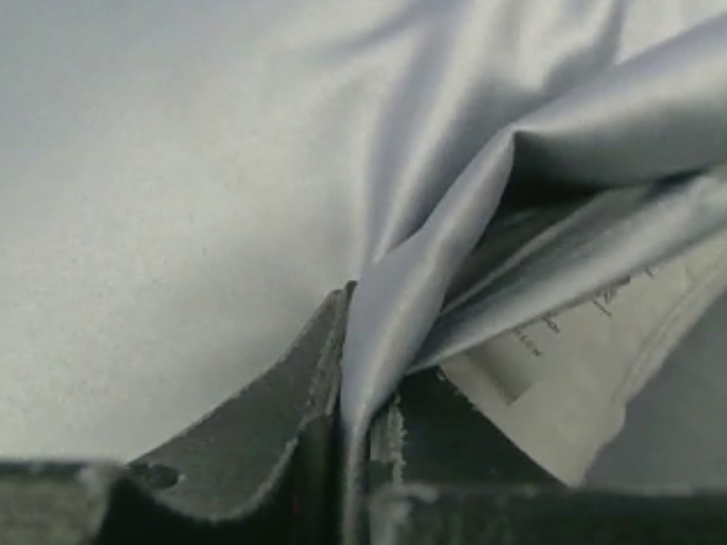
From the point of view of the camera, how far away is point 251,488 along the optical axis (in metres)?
0.074

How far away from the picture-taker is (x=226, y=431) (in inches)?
3.59

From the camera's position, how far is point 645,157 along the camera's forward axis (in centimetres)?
14.2

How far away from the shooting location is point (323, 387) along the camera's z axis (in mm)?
103

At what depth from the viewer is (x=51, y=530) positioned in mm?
34

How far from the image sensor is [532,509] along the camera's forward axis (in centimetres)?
3.4

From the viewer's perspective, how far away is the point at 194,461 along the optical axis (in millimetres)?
83

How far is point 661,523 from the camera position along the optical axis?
0.108ft

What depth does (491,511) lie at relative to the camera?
3.4 cm
